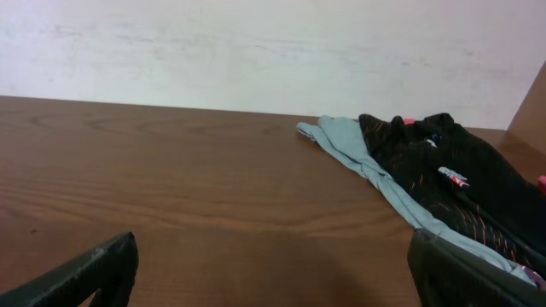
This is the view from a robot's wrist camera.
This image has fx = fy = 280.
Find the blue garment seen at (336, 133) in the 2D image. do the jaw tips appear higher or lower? lower
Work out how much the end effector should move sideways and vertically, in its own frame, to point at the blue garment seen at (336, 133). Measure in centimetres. right 11.7 cm, then down 10.7 cm
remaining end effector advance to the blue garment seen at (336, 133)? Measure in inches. 15.9 in
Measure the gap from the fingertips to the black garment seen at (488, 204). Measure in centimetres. 37.0 cm
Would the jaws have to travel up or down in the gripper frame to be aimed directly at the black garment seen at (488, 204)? down
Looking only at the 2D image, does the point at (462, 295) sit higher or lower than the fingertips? lower
